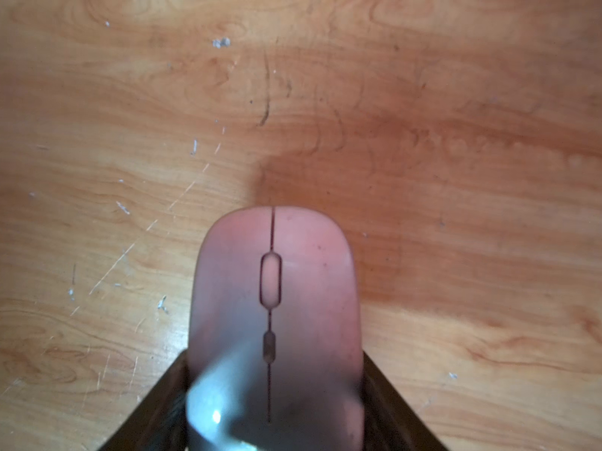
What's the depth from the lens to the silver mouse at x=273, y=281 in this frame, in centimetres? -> Somewhere near 7.7 cm.
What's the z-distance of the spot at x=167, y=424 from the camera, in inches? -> Looks like 2.7 in.
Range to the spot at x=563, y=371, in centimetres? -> Looks like 12.3 cm.
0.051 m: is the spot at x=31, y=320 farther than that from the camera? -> yep
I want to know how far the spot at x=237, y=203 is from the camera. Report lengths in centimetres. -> Roughly 11.4 cm.
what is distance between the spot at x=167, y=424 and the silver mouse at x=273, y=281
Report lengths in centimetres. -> 4.8 cm
